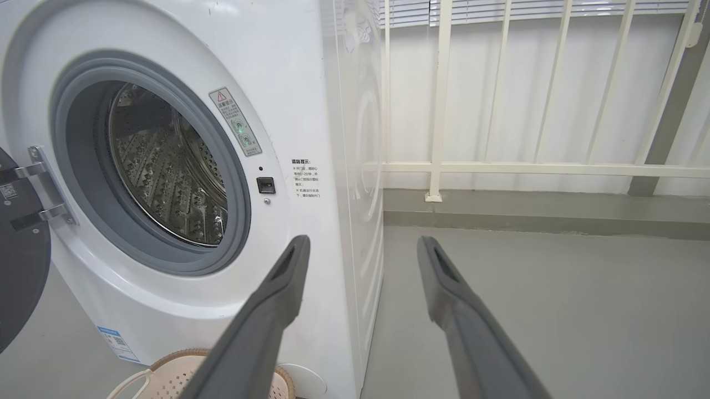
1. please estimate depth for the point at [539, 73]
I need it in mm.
about 999 mm
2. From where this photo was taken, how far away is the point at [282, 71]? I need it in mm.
about 271 mm
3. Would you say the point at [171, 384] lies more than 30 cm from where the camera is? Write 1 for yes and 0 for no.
1
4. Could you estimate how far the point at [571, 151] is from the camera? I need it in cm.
about 108.4 cm
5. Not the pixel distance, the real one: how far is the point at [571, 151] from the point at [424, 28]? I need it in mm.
about 773 mm
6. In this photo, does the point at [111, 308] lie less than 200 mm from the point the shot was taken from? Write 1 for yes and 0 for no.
0
